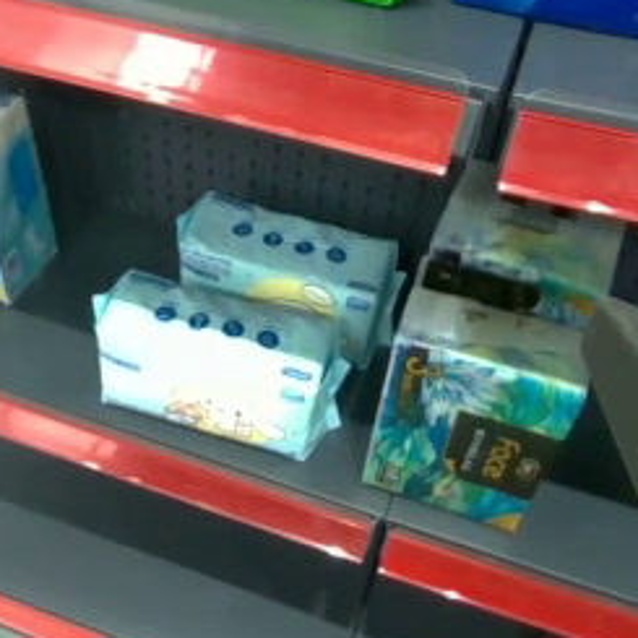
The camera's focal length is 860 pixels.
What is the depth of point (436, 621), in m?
1.02
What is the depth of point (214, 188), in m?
0.87
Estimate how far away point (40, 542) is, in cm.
107.2
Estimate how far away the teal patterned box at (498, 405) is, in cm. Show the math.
Physical size ≈ 12.8 cm
Endpoints: (388, 369), (568, 429)
Size in the image = √((568 - 388)² + (429 - 369)²) = 190 px
Distance = focal length × physical size / size in the image = 860 × 12.8 / 190 = 57.9 cm
